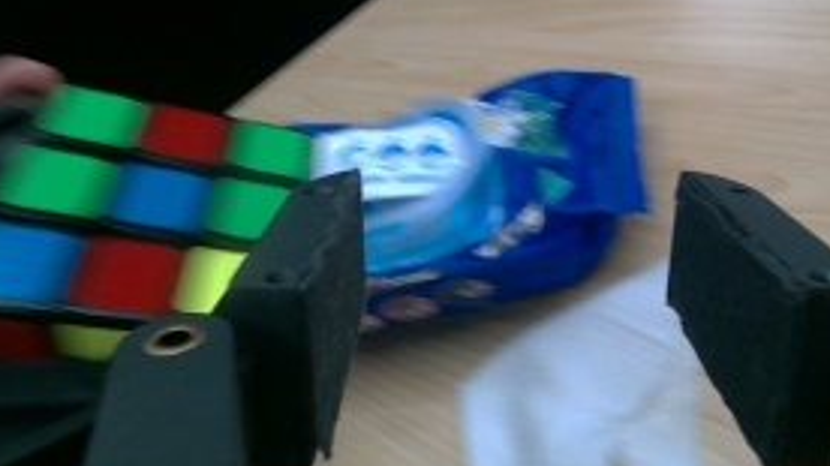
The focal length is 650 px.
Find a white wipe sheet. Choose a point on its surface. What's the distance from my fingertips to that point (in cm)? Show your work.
Where the fingertips would meet: pixel (515, 230), depth ≈ 11.2 cm
White wipe sheet: pixel (581, 419), depth ≈ 22.1 cm
Ahead = object depth − fingertip depth = 22.1 − 11.2 = 10.9 cm
Right of the fingertips ≈ 3.1 cm
Down from the fingertips ≈ 7.2 cm
Straight-line distance = √(ahead² + right² + down²) = √(10.9² + 3.1² + 7.2²) = 13.4 cm
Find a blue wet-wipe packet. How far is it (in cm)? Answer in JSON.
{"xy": [506, 193], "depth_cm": 27.9}
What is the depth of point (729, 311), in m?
0.085
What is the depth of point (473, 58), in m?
0.449
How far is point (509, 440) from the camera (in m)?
0.225
